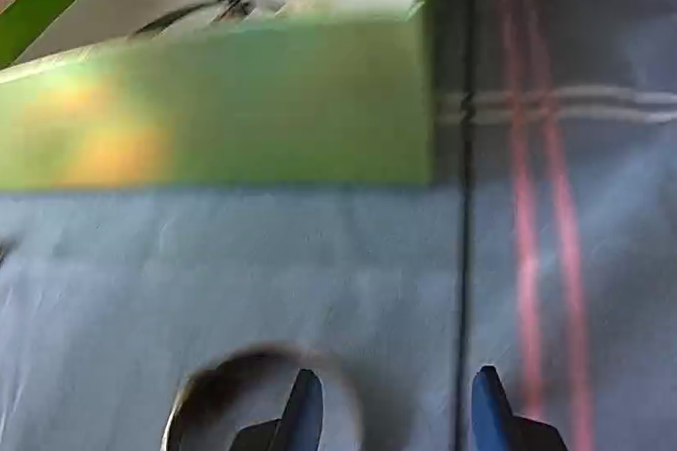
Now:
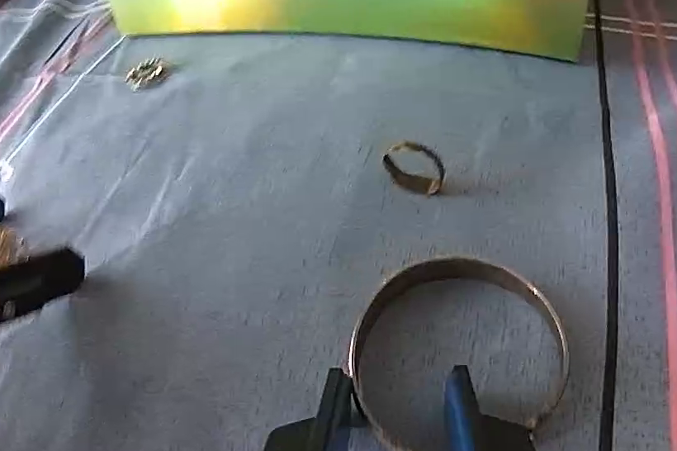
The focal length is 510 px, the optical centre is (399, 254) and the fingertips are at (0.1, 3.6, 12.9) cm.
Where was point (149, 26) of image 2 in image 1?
out of view
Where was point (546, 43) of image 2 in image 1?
[385, 172]
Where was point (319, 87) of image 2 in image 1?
[135, 277]
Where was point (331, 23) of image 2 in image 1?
[155, 174]
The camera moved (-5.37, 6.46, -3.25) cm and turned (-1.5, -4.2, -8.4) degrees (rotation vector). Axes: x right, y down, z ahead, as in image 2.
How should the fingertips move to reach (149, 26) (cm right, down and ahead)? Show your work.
Match in image 1: out of view, so can't triangulate
Estimated depth ~ 26.2 cm
Right of the camera ~ -15.3 cm
Down from the camera ~ -13.9 cm
Offset = (right, down, depth) - fingertips = (-15.3, -13.9, 26.2) - (0.1, 3.6, 12.9) = (-15.4, -17.5, 13.3) cm
Is that point where the fingertips would close? no
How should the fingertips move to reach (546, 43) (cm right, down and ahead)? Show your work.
Match in image 1: (385, 172)
Lens distortion: too large to triangulate
Estimated depth ~ 21.2 cm
Right of the camera ~ 6.7 cm
Down from the camera ~ -9.6 cm
Offset = (right, down, depth) - fingertips = (6.7, -9.6, 21.2) - (0.1, 3.6, 12.9) = (6.6, -13.2, 8.3) cm
Is that point where the fingertips would close? no
